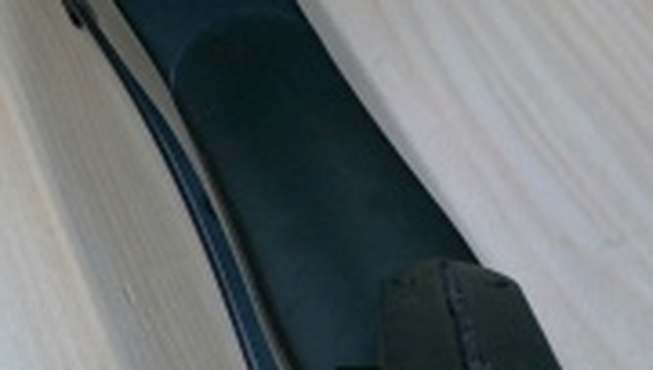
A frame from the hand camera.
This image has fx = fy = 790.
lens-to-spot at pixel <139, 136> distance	0.238 metres.
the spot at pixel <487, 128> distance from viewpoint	0.234 metres.
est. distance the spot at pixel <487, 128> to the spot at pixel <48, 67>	0.135 metres.
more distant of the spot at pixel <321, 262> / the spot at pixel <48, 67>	The spot at pixel <48, 67>.
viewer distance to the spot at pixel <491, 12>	0.254 metres.
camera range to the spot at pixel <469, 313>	0.099 metres.
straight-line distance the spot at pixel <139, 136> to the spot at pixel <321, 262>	0.120 metres.
